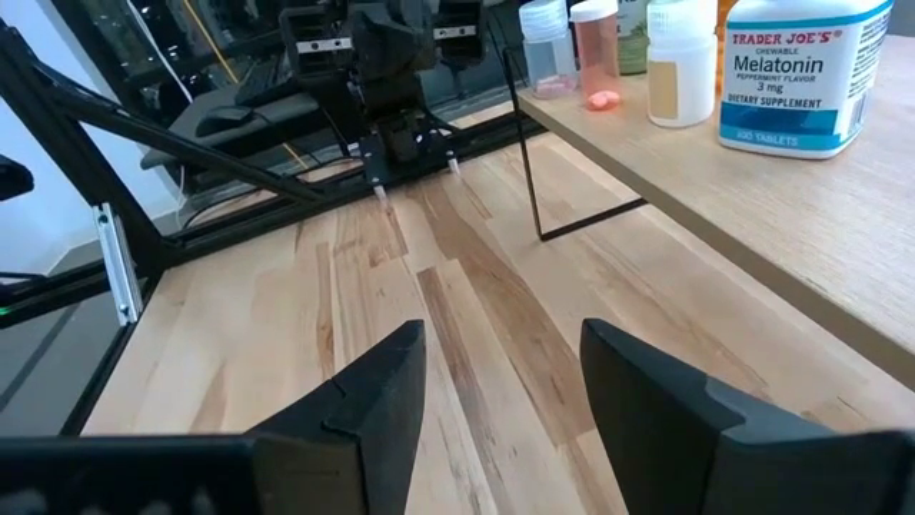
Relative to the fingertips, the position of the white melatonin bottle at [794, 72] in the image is higher.
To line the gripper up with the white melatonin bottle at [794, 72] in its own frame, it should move 0.12 m to the right and 0.06 m up.
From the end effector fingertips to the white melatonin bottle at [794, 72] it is 0.17 m.
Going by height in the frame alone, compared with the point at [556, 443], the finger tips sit higher.
